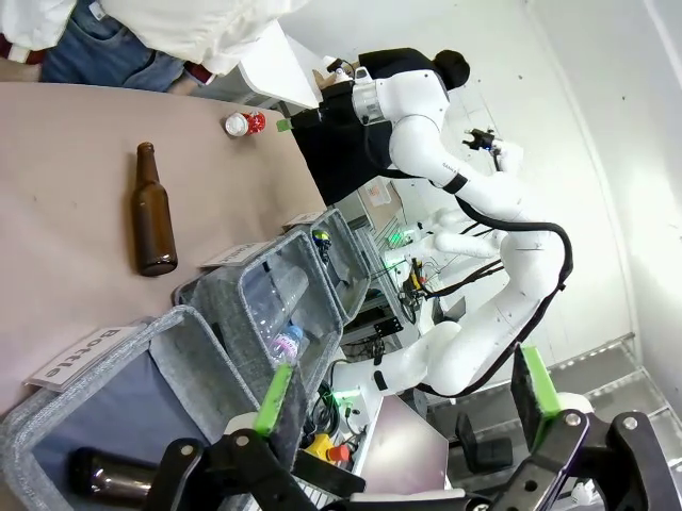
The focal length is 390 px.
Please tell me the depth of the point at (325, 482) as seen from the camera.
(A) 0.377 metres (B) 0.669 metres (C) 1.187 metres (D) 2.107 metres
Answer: B
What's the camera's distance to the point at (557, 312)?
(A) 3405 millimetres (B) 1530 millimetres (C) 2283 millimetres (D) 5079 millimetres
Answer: A
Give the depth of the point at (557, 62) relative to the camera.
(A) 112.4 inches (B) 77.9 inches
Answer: A
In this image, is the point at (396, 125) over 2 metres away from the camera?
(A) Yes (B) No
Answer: B
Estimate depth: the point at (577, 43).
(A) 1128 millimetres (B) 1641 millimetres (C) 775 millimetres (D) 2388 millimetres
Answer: D
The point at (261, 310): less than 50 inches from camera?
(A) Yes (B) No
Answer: A
